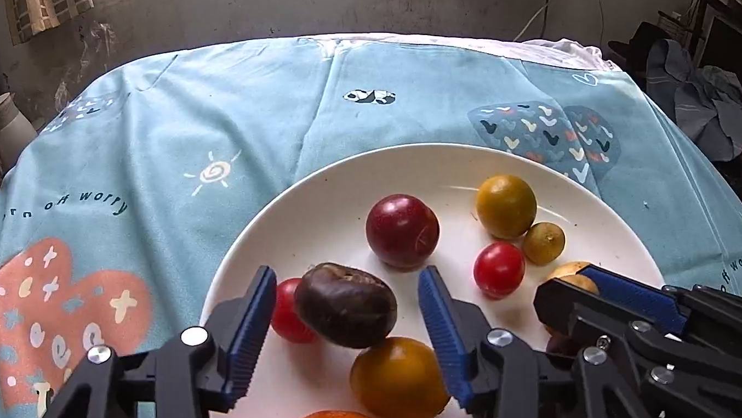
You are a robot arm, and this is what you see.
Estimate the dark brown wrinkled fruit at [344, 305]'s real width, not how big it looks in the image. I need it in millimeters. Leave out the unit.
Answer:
39
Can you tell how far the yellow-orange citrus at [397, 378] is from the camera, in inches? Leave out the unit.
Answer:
4.3
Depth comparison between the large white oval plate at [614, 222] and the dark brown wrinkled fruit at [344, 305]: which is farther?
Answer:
large white oval plate
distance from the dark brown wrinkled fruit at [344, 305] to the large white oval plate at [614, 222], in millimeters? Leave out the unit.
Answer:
186
